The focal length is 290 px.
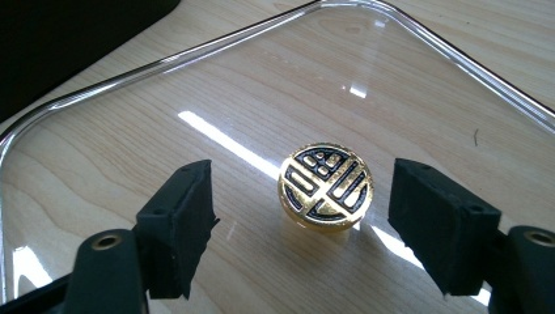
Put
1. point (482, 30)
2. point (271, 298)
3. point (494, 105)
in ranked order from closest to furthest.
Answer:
point (271, 298), point (494, 105), point (482, 30)

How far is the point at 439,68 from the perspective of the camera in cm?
16.7

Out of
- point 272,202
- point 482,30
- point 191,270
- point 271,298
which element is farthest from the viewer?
point 482,30

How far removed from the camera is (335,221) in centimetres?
9.1

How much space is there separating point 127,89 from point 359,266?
155 millimetres

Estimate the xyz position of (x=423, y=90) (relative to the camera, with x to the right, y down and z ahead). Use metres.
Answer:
(0.082, -0.037, 0.158)

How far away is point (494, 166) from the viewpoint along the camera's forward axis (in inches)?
5.19

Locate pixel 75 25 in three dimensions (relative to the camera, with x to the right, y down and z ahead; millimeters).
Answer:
(-113, -73, 158)

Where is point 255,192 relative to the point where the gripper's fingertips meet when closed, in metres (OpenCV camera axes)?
(-0.018, 0.010, 0.016)

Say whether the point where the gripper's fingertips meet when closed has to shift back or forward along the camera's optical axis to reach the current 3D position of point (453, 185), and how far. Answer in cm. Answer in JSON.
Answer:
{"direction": "back", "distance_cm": 3.6}

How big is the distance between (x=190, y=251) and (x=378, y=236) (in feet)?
0.26

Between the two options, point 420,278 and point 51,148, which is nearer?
point 420,278

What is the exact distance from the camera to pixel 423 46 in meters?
0.18

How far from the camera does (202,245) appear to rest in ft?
0.27

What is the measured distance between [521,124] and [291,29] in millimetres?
142

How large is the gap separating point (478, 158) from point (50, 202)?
20.1cm

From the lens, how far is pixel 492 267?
63 mm

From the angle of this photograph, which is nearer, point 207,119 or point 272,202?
point 272,202

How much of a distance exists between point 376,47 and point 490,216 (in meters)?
0.14

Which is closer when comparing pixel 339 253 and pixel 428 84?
pixel 339 253

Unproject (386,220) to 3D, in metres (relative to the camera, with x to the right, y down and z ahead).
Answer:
(0.046, 0.027, 0.120)

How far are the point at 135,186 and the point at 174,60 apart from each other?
0.09 metres

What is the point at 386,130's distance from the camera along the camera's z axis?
14.5 cm

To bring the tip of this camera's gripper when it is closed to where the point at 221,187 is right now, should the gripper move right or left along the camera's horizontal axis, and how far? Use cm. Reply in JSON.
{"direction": "left", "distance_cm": 3.4}

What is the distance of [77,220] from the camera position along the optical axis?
0.12 m

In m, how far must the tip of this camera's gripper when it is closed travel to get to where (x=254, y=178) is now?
0.03

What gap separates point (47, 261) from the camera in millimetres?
115
